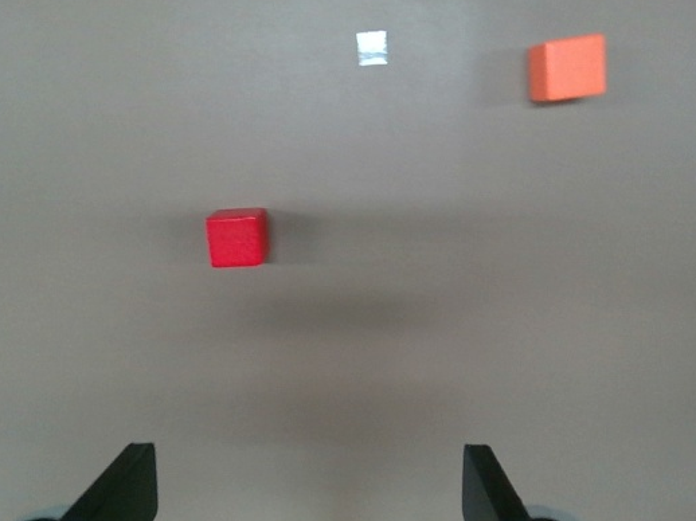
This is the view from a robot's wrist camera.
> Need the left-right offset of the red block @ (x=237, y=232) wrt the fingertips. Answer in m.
Left by 0.090 meters
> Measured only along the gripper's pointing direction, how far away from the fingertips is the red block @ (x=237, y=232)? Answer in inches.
Approx. 12.9 inches
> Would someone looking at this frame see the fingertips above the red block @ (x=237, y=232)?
No
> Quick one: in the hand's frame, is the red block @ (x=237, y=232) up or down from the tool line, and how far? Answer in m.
Up by 0.059 meters
